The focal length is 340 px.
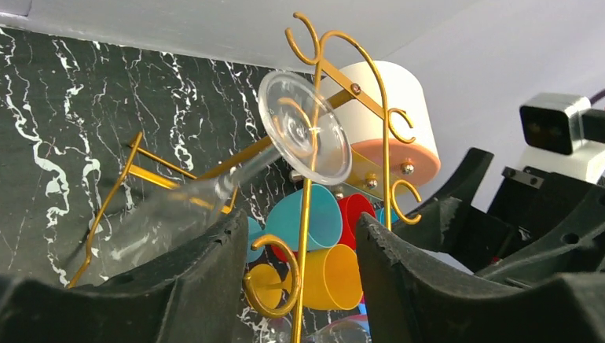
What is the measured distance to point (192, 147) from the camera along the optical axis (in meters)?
0.532

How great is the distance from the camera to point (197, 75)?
58.6cm

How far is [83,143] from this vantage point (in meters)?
0.420

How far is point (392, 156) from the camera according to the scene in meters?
0.552

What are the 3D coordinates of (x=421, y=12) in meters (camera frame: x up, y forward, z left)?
(0.348, 0.743, -0.262)

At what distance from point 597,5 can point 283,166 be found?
2.178 ft

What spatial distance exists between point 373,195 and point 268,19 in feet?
1.253

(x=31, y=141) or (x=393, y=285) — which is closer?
(x=393, y=285)

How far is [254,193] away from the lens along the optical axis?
593mm

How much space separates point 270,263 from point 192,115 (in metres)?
0.276

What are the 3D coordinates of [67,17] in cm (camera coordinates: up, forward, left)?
(19.6, 43.3, 30.0)

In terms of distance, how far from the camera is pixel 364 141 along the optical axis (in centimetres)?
52.6

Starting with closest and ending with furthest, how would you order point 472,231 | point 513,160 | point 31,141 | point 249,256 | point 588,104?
1. point 588,104
2. point 472,231
3. point 31,141
4. point 249,256
5. point 513,160

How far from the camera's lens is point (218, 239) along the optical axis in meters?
0.107

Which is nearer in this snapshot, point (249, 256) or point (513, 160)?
point (249, 256)

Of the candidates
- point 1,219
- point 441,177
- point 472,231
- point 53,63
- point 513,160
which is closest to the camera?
point 472,231

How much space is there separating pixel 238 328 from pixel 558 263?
0.414 meters

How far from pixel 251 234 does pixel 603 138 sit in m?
0.454

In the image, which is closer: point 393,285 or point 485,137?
point 393,285

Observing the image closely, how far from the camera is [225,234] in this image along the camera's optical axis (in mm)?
113

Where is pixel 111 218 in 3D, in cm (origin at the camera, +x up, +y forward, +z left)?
(-5.7, 41.6, 23.5)

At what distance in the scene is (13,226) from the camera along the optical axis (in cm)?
34.7

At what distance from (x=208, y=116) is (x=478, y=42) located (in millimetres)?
622
